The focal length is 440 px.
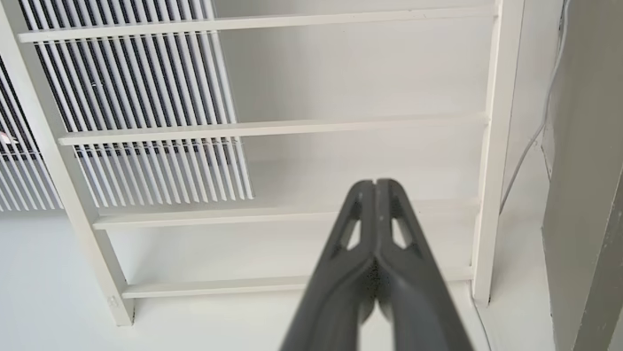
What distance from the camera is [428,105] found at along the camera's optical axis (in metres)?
1.01

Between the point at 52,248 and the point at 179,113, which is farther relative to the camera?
the point at 52,248

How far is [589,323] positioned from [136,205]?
3.216ft

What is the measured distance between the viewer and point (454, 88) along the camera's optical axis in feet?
3.25

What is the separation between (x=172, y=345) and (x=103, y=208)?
1.167 ft

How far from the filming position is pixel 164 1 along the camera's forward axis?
2.489 ft

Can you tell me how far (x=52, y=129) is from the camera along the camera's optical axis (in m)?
0.85

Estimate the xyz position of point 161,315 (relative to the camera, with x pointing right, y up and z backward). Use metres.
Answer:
(-0.353, -0.336, -1.097)

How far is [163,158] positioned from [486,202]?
665mm

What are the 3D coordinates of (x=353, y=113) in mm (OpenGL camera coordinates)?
(103, 151, -1044)

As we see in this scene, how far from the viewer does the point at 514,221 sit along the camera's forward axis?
1.01m

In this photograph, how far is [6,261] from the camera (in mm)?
1199

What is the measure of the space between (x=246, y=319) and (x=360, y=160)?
0.47 metres

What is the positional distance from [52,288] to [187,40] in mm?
767

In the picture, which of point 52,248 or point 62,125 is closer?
point 62,125

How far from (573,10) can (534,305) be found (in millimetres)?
655

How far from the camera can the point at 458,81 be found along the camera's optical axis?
3.217ft

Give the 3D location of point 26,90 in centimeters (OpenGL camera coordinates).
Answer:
(-50.1, 15.0, -81.1)

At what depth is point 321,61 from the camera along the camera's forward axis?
99.0 cm

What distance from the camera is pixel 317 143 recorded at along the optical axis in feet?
3.55
